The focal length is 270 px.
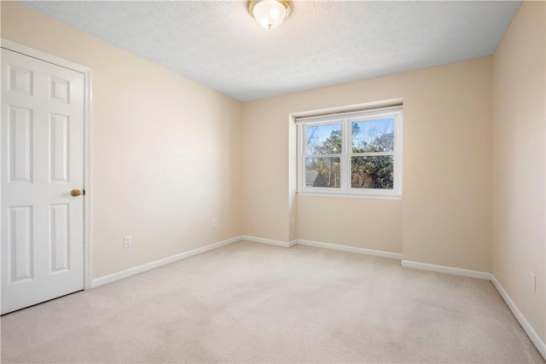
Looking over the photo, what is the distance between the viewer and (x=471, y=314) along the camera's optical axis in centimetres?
221

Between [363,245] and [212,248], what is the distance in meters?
2.31

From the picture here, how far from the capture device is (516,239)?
223 centimetres

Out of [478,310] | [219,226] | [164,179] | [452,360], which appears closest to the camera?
[452,360]

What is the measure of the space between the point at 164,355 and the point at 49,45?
8.99 feet

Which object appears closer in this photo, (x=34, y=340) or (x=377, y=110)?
(x=34, y=340)

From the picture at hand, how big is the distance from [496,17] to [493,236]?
2.13 meters

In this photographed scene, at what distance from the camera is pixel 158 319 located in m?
2.11

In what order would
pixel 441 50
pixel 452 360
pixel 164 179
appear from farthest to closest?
1. pixel 164 179
2. pixel 441 50
3. pixel 452 360

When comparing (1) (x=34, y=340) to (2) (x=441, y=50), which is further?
(2) (x=441, y=50)

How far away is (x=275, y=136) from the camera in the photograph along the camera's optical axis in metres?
4.51

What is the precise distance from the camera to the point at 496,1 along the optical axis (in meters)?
2.07

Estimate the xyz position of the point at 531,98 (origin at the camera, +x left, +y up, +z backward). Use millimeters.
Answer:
(-1862, 601, -1936)

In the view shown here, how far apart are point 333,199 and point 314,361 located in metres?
2.85

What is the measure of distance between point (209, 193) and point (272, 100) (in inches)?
74.2

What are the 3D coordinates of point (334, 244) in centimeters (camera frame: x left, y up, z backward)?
(-97, -98, -422)

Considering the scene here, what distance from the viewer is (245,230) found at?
4852 millimetres

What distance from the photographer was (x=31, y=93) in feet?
7.48

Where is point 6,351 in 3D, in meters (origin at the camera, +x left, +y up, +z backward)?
(1.68, -1.07, -1.70)

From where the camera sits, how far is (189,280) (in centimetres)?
294

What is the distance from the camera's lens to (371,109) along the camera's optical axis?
3941mm

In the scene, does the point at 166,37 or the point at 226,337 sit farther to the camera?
the point at 166,37

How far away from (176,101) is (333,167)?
254cm
